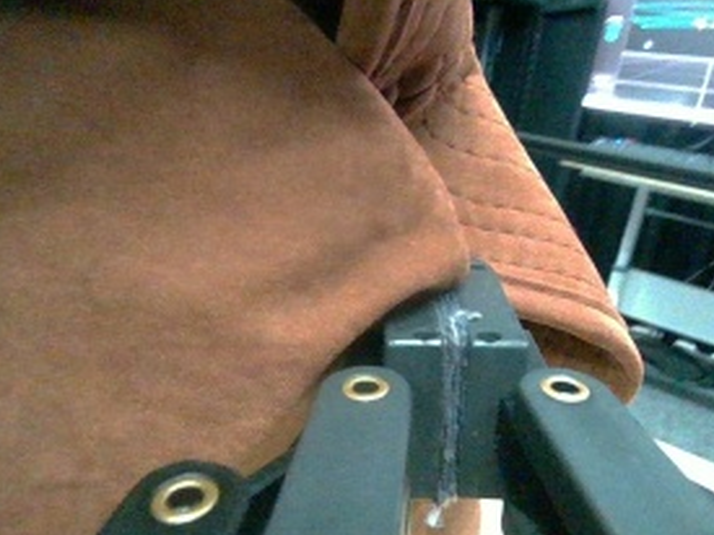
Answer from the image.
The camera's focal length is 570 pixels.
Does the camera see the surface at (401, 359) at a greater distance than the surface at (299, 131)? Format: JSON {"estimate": false}
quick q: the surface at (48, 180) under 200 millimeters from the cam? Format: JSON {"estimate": true}
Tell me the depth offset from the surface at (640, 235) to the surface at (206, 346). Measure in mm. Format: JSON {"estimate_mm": -1607}
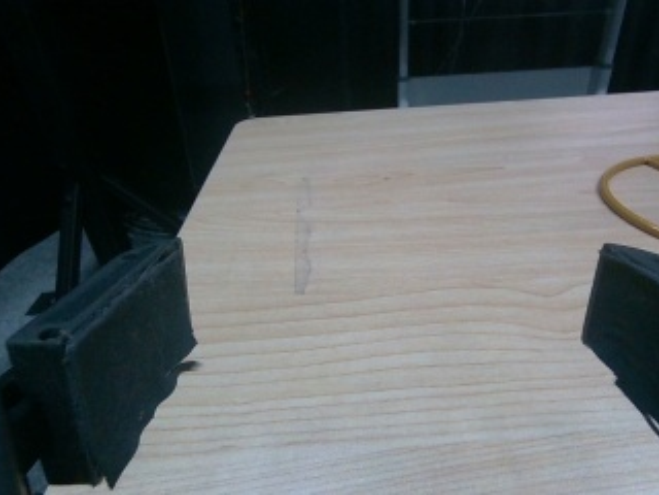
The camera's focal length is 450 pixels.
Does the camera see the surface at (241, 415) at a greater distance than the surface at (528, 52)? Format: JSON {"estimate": false}
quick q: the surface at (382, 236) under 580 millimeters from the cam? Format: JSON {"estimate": true}
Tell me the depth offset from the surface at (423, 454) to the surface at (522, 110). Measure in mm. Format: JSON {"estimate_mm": 333}
